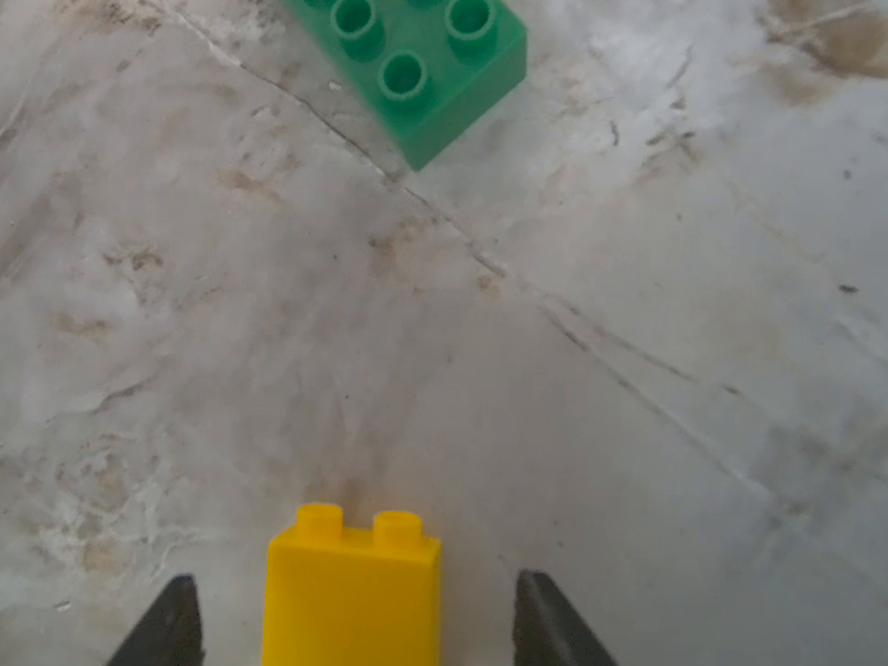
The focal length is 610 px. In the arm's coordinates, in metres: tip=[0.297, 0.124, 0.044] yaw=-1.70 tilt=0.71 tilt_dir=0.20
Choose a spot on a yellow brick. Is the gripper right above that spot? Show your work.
Yellow brick: pixel (352, 663)
Where the gripper would land: (389, 578)
Error right in the picture ≈ -0.007 m
Error up in the picture ≈ -0.014 m
Picture right, in the arm's axes = (cos(yaw), sin(yaw)) = (cos(-1.70), sin(-1.70)) = (-0.129, -0.992)
Picture up, in the arm's axes = (-sin(yaw), cos(yaw)) = (0.992, -0.129)
Move = error right * picture right + error up * picture up = -0.007 * (-0.129, -0.992) + (-0.014) * (0.992, -0.129) = (-0.013, 0.009) m
New position = tip + move = (0.297, 0.124) + (-0.013, 0.009) = (0.284, 0.133) m
Length of the move = sqrt((-0.013)^2 + 0.009^2) = 0.016 m
Lined up (within 0.02 m)? 0.016 < 0.02, so yes
